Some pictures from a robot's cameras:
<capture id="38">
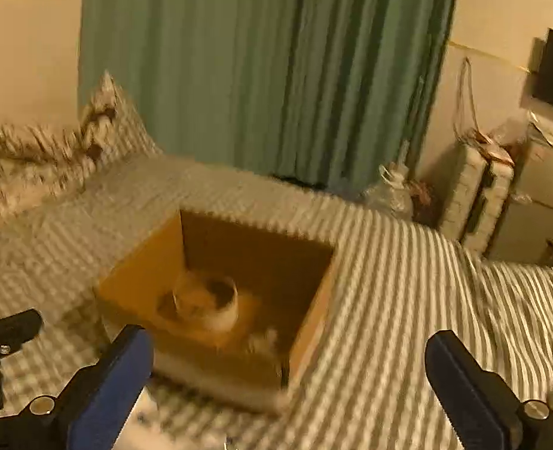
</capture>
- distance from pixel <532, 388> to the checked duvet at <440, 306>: 195 millimetres
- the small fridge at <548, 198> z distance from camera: 1497 millimetres
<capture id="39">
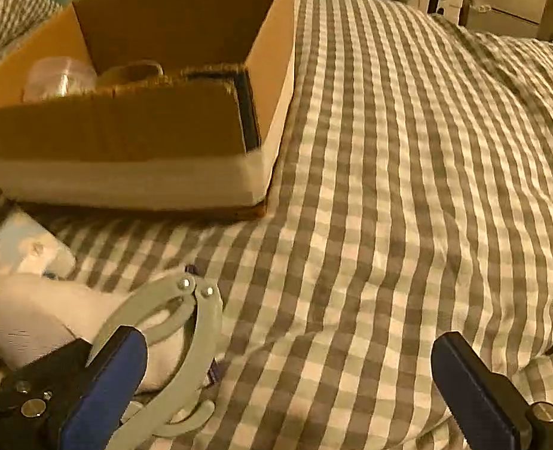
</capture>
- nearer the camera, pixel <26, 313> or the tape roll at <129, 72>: pixel <26, 313>
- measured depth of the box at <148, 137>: 175 millimetres
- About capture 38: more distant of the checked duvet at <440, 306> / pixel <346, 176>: pixel <346, 176>
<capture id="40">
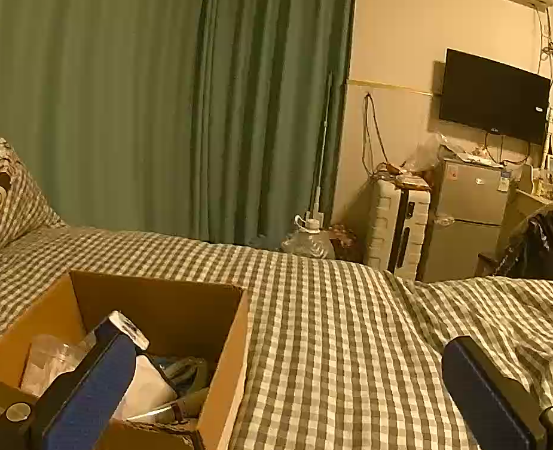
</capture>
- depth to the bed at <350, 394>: 368 millimetres
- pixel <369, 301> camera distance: 550 millimetres
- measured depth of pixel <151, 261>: 621 millimetres
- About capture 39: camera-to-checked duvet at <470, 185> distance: 242 millimetres
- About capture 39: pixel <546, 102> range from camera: 310 millimetres
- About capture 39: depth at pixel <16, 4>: 464 millimetres
